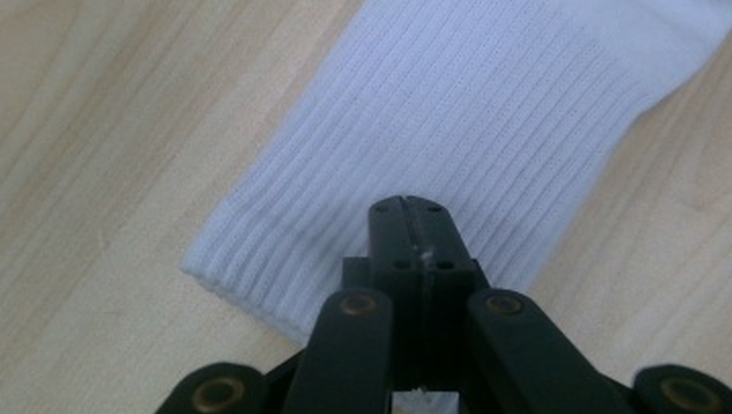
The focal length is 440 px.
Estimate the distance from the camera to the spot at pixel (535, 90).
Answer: The spot at pixel (535, 90) sits 119 mm from the camera.
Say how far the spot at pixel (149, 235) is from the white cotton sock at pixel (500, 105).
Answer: The real-world distance between the spot at pixel (149, 235) and the white cotton sock at pixel (500, 105) is approximately 98 mm.
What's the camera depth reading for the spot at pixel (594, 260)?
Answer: The spot at pixel (594, 260) lies at roughly 118 mm from the camera.
